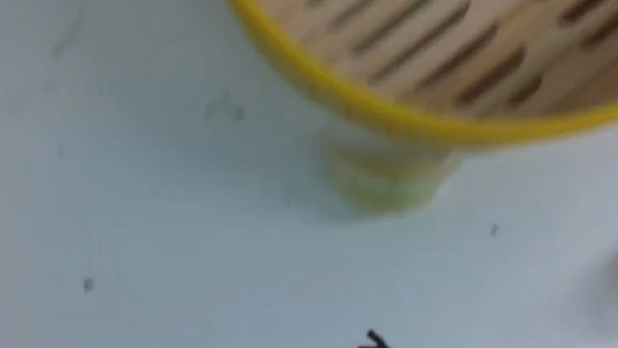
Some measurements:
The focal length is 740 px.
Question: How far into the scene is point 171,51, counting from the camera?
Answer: 0.328 m

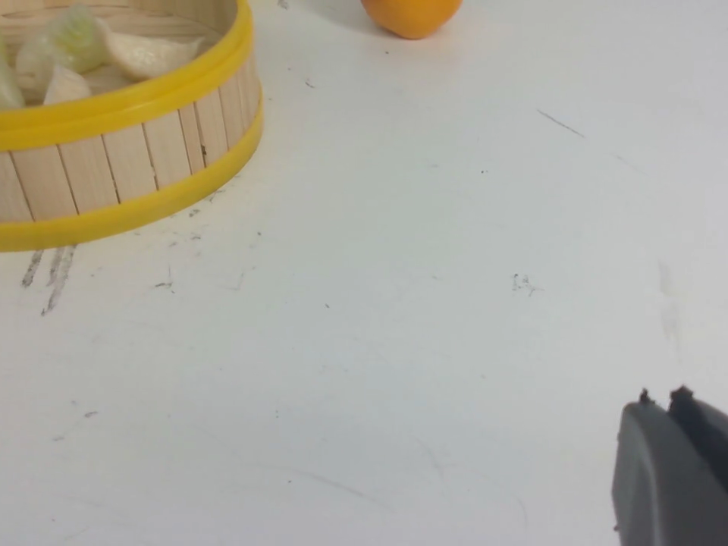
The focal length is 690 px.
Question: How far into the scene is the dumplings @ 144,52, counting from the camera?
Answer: 0.374 m

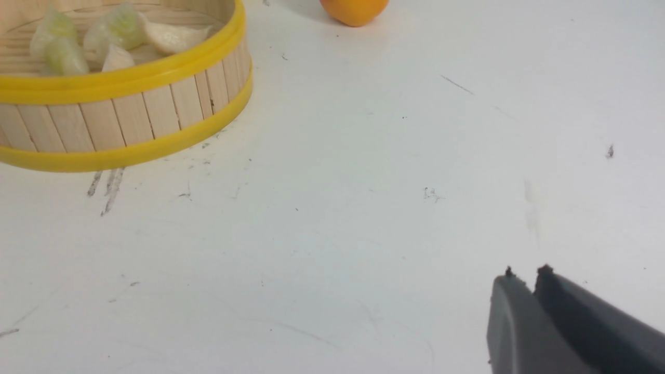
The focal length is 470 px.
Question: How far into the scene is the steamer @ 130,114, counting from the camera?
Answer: 0.301 m

